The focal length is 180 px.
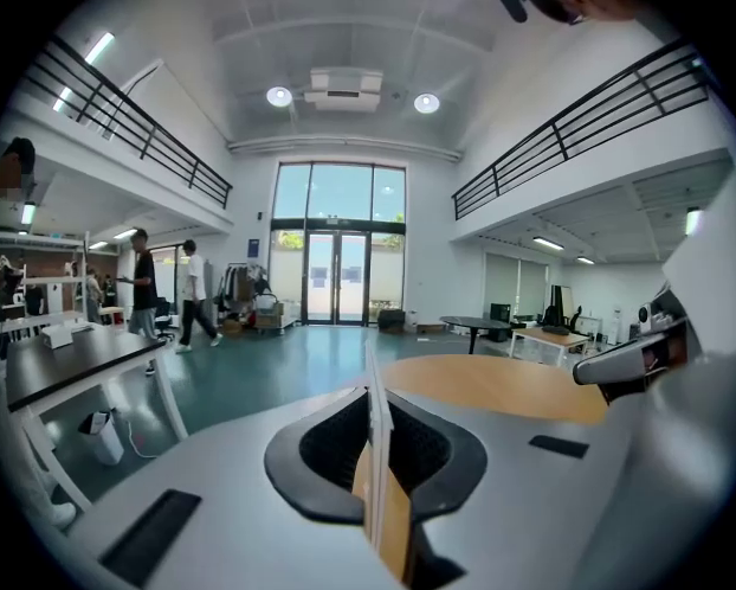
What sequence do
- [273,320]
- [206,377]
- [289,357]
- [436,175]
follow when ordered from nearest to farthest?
[206,377] → [289,357] → [273,320] → [436,175]

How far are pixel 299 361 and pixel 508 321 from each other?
4.490 meters

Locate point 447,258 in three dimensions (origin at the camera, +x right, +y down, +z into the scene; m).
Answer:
(1.797, -0.826, 3.832)

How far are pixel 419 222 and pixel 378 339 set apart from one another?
8.681ft

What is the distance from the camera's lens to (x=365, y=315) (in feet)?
12.989

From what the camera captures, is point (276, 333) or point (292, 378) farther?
point (276, 333)

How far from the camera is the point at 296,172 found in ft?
11.747

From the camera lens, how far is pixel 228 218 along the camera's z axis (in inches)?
122.63

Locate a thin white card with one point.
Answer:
(372, 385)

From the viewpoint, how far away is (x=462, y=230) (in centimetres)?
342.2

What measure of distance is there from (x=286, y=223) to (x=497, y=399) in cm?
429.2

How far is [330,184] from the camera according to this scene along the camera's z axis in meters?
3.707

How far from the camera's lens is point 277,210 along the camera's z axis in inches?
141.06

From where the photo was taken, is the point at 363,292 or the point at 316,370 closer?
the point at 316,370

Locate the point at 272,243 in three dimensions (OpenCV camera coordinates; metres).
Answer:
(-2.101, -1.158, 3.648)

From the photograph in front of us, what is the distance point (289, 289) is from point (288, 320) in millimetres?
763

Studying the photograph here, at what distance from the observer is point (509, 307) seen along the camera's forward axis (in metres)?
3.590

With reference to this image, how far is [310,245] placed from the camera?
3775mm
